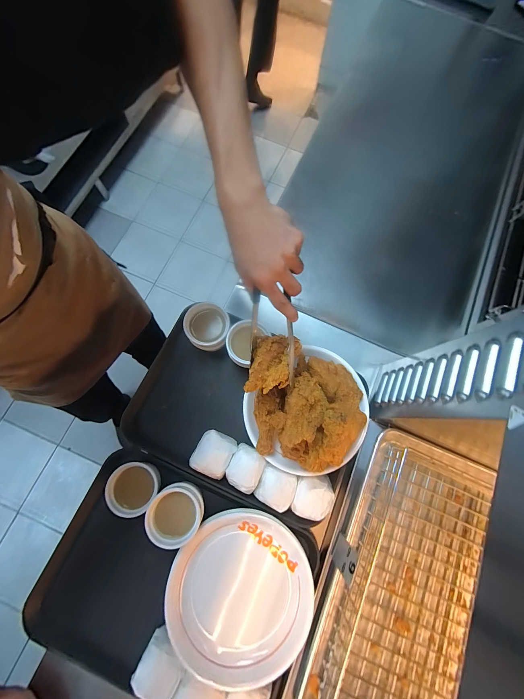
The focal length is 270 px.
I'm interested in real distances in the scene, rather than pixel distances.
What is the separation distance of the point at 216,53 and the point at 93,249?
0.377m

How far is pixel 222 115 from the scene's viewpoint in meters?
0.288

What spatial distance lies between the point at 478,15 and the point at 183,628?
5.564ft

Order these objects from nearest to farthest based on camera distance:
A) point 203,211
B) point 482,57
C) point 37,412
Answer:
1. point 482,57
2. point 37,412
3. point 203,211

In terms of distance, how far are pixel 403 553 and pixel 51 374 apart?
29.13 inches

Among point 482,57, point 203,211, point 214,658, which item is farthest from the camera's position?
point 203,211

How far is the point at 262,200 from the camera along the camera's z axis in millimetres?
306

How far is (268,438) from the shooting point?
1.462 feet

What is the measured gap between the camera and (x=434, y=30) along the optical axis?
3.128 feet

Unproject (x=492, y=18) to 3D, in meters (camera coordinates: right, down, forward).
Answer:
(0.693, -0.995, 0.818)

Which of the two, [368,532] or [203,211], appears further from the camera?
[203,211]

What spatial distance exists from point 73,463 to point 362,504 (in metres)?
1.285

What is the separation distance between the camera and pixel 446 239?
771 millimetres

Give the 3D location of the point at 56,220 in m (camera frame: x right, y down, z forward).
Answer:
(-0.348, -0.218, 0.460)

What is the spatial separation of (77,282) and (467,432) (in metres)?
0.749

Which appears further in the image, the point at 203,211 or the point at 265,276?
the point at 203,211

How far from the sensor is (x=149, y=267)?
144.9 cm

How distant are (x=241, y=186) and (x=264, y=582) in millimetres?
583

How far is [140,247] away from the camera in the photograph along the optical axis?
146.7 centimetres

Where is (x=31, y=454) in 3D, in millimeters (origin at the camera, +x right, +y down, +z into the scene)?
(-1016, 464, 1198)

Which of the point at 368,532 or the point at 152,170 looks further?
the point at 152,170

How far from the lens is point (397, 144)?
125.8cm

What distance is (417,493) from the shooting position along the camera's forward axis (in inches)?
18.54
